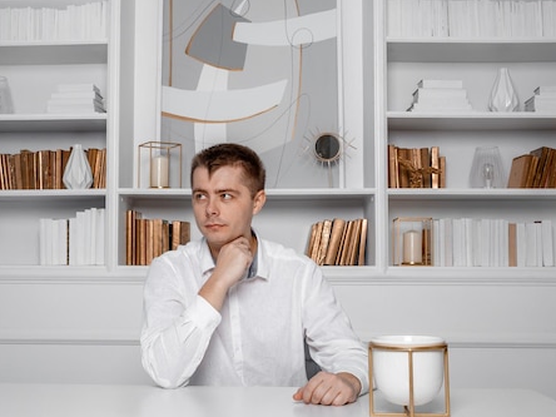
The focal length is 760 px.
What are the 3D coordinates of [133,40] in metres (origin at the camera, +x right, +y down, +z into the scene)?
(-0.70, -0.81, 3.67)

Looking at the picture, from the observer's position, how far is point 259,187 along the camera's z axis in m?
2.16

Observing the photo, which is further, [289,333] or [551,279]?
[551,279]

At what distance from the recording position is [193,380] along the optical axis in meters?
1.97

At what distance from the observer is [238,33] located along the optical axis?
3.66 m

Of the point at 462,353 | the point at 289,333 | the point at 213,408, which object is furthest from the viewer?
the point at 462,353

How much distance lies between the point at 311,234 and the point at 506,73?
3.79 feet

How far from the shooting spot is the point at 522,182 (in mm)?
3482

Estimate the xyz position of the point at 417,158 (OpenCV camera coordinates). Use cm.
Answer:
(64, -23, 353)

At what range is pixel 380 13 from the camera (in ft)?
11.1

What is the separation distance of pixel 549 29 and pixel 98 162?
6.96 feet

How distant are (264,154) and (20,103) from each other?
1.25 m

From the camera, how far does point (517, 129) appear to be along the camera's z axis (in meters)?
3.69

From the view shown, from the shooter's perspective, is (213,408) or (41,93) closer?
(213,408)

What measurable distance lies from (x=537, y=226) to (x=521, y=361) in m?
0.61

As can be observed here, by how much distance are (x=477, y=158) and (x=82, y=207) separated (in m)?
1.89

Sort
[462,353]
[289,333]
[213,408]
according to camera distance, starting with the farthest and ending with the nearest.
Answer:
1. [462,353]
2. [289,333]
3. [213,408]

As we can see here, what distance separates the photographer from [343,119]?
361 cm

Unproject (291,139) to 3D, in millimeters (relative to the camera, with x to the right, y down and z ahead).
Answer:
(61, -324, 3604)

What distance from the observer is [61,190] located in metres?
3.32

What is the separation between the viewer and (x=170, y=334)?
1687mm

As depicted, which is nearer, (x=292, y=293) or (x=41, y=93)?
(x=292, y=293)

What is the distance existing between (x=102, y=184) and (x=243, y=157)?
1523mm
